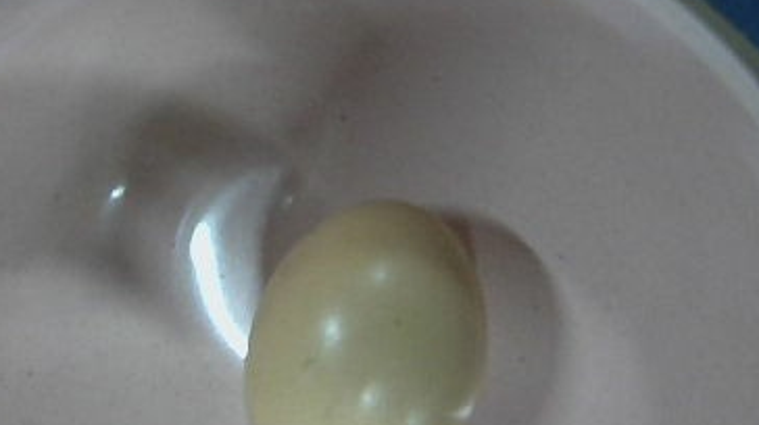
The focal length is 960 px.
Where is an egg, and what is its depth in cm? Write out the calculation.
Position in the image: (365, 338)
Edge pixels: (247, 358), (484, 358)
Size in the image = 484 − 247 = 237 px
Actual size ≈ 4.2 cm
Depth = focal length × actual size / size in the image = 960 × 4.2 / 237 = 17.0 cm
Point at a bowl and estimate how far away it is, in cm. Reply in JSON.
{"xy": [51, 203], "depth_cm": 17.4}
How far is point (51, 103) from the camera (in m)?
0.158
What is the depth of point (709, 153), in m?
0.143
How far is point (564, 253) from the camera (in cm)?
18.1
